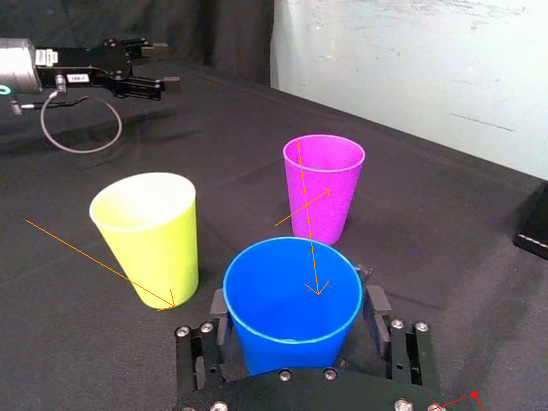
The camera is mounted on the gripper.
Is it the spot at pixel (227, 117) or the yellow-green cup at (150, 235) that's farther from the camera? The spot at pixel (227, 117)
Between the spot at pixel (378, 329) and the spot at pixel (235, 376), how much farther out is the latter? 4.6 centimetres
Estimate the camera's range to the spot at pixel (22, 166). 41.2 centimetres
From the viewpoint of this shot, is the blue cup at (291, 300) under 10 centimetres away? No
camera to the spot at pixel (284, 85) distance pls 104.0 centimetres
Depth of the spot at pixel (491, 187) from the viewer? 37.3 centimetres
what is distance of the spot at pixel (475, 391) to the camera 19.5 centimetres
